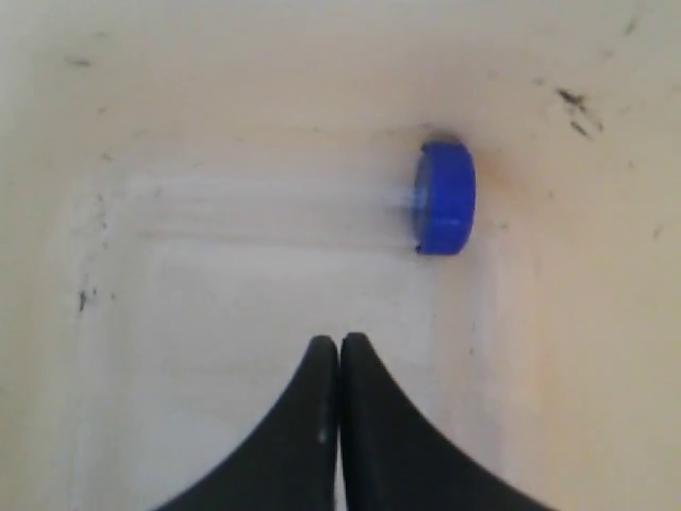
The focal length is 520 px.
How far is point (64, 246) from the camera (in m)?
0.17
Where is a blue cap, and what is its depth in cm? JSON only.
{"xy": [443, 210], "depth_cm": 16.0}
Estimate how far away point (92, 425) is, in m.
0.17
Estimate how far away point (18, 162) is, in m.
0.15
